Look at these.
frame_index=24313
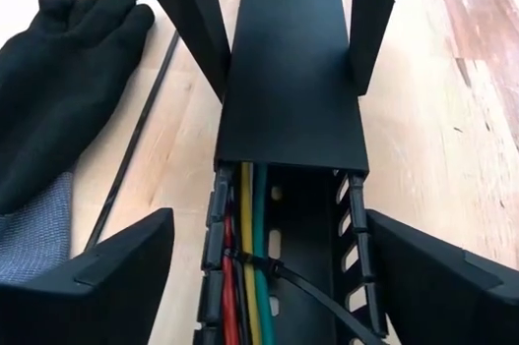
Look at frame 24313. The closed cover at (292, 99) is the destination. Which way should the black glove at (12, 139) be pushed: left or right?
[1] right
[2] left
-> 1
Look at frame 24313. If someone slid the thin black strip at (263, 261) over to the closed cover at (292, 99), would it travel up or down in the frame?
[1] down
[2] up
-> 2
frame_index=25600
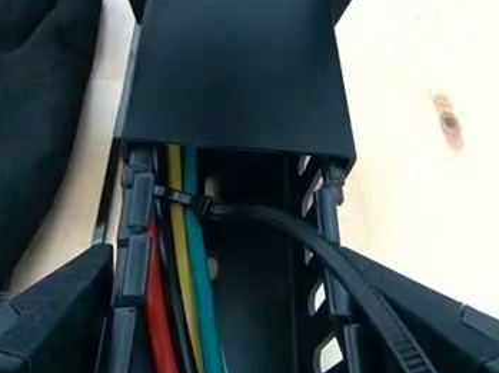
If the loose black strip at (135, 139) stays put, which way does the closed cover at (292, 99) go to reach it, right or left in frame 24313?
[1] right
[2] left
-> 2
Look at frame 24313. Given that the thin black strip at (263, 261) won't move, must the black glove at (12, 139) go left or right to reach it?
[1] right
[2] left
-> 1
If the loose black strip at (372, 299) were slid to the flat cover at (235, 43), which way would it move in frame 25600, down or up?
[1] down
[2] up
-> 2
